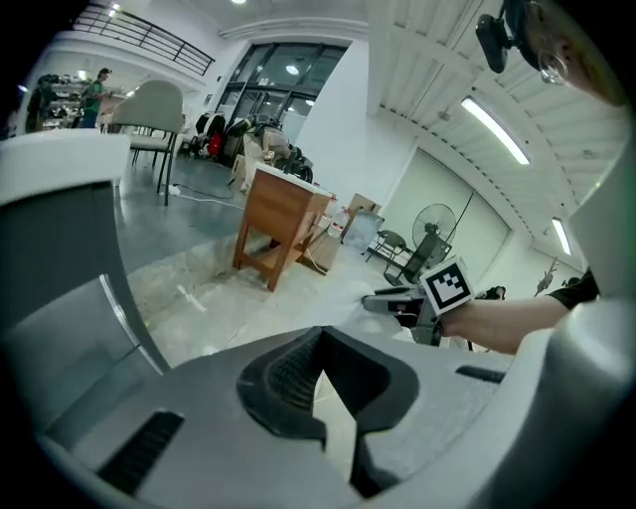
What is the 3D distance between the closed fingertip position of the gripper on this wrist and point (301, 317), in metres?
0.968

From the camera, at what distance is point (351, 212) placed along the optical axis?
2.912m

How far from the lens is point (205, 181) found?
1.683 meters

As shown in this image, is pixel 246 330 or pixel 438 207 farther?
pixel 438 207

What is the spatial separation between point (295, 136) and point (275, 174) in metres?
3.469

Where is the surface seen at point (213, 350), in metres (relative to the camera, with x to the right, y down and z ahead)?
(-0.497, 0.465, 0.542)

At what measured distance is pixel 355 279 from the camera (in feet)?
5.999

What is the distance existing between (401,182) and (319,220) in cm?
262.5

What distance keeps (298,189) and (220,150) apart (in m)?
4.918

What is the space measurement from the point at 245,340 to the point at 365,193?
3225mm

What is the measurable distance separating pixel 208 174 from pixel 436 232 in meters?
3.853

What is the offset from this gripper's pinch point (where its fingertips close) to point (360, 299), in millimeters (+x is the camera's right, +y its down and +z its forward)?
(74, 43, 177)

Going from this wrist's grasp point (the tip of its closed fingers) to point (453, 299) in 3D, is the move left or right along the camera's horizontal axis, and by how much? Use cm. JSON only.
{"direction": "right", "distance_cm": 18.6}

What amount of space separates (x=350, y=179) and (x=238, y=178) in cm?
234.9

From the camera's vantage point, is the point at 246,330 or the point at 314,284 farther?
the point at 314,284

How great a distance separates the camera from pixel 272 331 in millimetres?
793

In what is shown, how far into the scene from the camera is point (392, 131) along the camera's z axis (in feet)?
8.139

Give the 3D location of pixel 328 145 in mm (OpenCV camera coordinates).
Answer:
(201, -2312, 2879)

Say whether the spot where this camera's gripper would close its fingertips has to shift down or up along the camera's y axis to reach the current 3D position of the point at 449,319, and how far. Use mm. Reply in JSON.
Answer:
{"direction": "down", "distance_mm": 55}

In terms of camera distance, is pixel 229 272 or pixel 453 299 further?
pixel 229 272

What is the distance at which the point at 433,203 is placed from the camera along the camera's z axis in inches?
110.40

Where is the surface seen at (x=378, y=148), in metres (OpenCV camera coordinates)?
(1.238, -2.167, 2.681)

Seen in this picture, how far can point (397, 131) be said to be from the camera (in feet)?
8.033

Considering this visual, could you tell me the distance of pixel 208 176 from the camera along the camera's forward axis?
1977 millimetres

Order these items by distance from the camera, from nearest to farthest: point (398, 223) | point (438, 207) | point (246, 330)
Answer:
point (246, 330)
point (438, 207)
point (398, 223)

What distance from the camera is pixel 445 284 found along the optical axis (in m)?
0.179

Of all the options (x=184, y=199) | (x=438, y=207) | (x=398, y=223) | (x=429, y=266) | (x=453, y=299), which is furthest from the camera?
(x=398, y=223)
